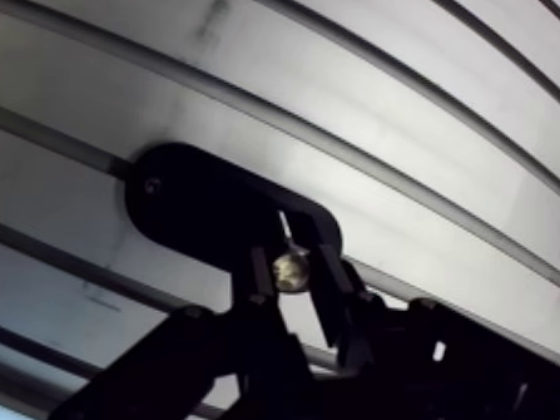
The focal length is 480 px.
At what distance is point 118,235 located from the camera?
20.8 cm

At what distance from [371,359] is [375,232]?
134 millimetres

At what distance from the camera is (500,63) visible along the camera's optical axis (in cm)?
24.4

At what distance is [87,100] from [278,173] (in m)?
0.09

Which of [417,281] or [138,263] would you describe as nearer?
[138,263]

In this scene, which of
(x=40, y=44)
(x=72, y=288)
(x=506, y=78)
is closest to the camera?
(x=40, y=44)

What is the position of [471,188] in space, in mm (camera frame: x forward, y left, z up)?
(252, -107, 12)

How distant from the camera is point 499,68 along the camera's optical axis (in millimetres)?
245

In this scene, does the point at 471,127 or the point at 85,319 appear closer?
the point at 85,319

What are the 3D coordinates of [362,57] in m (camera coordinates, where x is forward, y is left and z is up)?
(0.229, -0.043, 0.076)

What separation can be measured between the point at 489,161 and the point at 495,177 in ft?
0.04

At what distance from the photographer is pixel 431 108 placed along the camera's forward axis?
23.7cm

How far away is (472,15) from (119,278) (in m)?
0.23

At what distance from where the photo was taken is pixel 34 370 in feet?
0.68

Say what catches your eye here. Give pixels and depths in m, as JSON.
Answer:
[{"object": "bolt", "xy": [290, 271], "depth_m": 0.175}, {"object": "oval plate", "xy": [191, 206], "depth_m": 0.202}, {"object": "table", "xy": [54, 92], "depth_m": 0.190}]

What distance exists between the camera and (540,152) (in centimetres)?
26.2

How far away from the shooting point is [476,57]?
240 millimetres

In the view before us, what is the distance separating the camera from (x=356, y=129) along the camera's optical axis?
228mm
